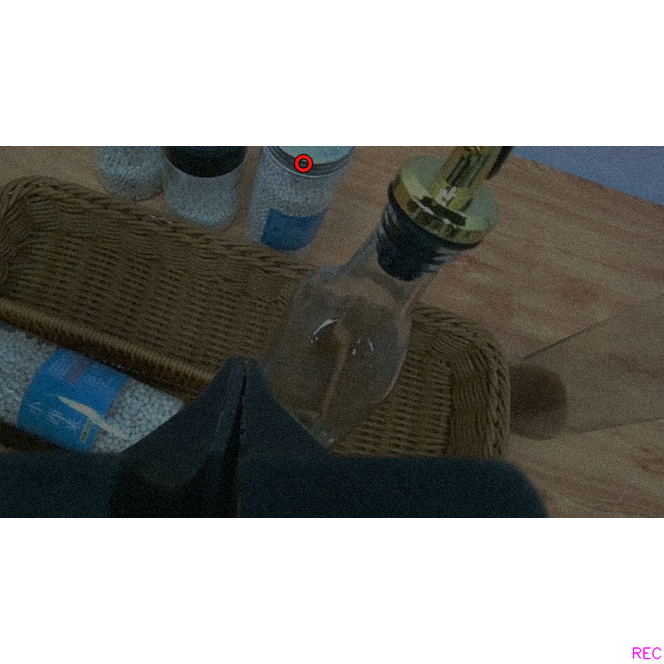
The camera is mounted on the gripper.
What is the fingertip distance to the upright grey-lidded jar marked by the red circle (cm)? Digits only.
19.0
